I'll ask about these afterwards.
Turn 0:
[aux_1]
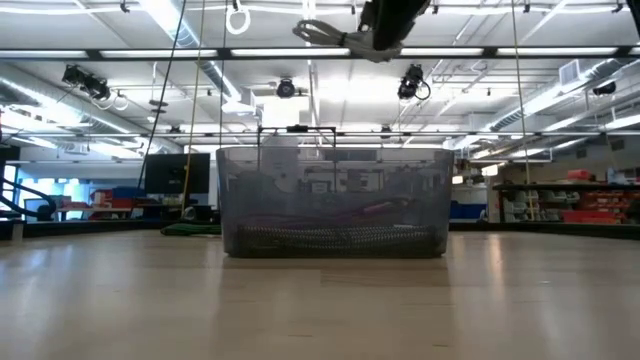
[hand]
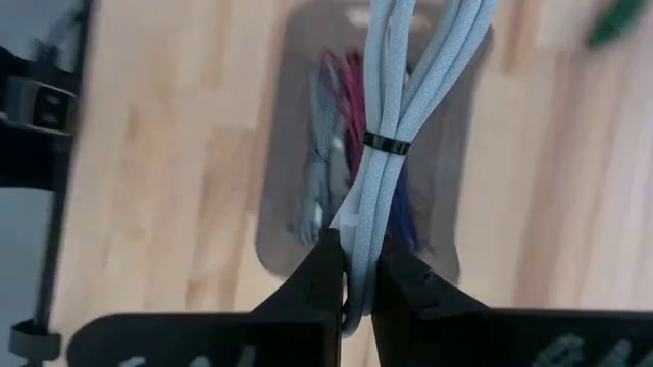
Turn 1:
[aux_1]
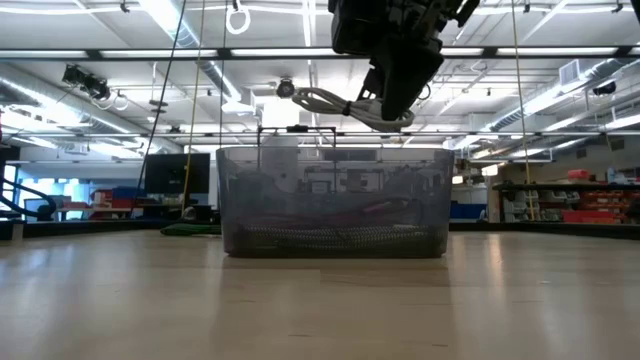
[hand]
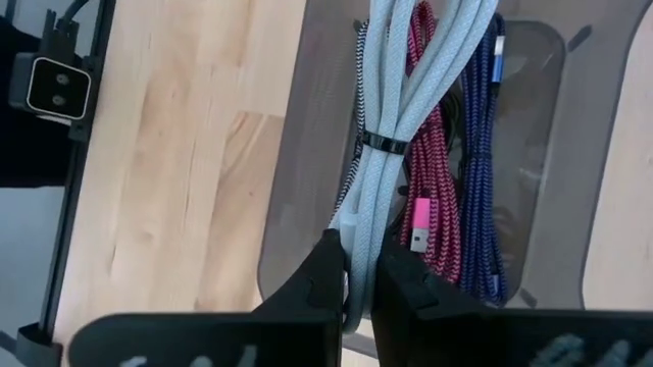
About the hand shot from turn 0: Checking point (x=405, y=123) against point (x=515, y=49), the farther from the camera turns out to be point (x=515, y=49).
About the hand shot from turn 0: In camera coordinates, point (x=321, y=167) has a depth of 0.30 metres.
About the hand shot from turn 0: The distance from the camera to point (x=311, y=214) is 0.30 metres.
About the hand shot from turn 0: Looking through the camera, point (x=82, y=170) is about 0.35 metres away.
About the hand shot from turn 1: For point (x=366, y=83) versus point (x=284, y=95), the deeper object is point (x=284, y=95).
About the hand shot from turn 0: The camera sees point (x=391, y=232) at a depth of 0.28 metres.
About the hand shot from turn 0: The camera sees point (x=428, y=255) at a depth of 0.29 metres.
